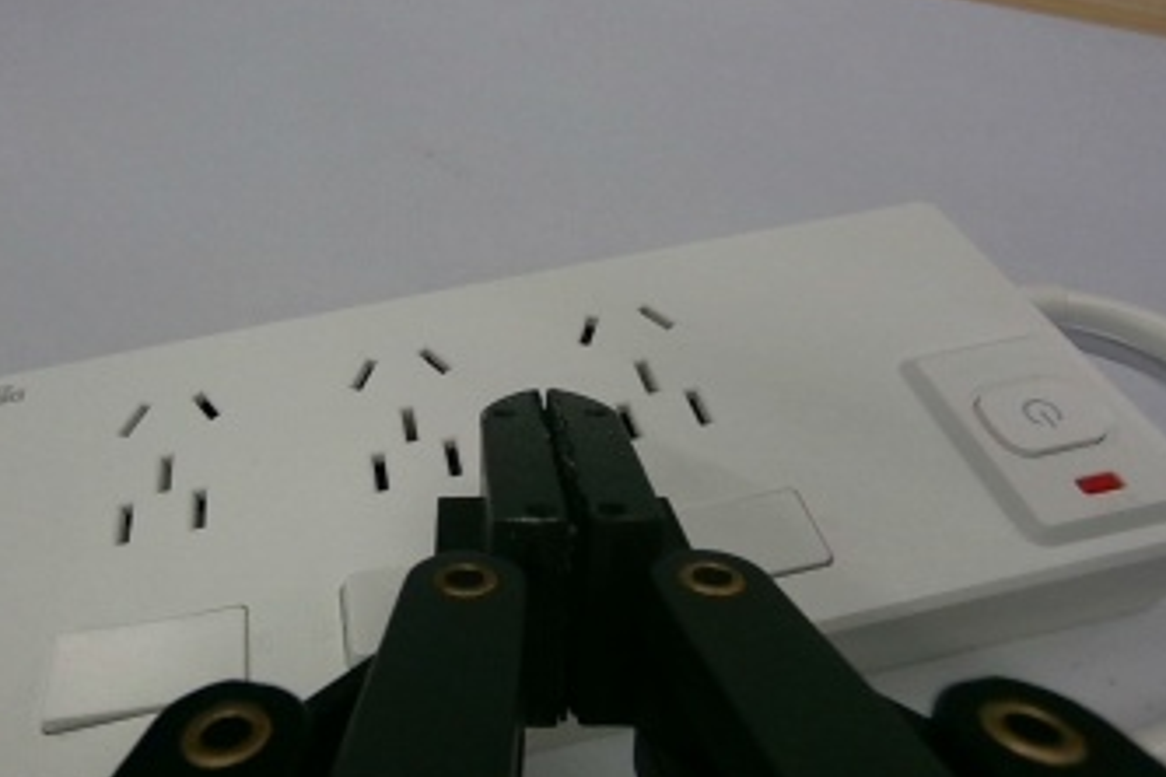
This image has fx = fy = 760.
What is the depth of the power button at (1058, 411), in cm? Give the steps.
Physical size ~ 1.8 cm
Edges: (990, 427), (1096, 403)
Size in pixels = sqrt((1096 - 990)**2 + (427 - 403)**2) = 109 px
Depth = focal length * physical size / size in pixels = 760 * 1.8 / 109 = 12.6 cm
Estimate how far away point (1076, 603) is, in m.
0.12
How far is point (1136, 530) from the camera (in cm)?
11.2
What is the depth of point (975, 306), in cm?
14.3
